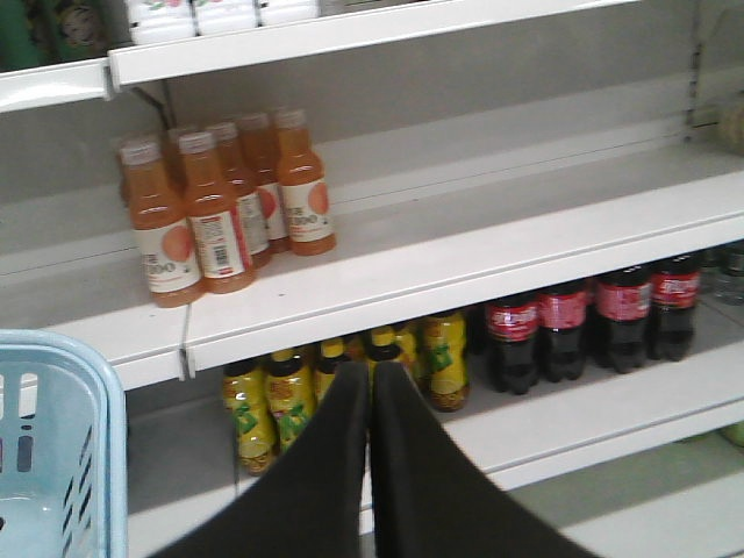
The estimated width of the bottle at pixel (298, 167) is 5.8 cm.
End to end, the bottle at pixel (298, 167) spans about 19.8 cm.
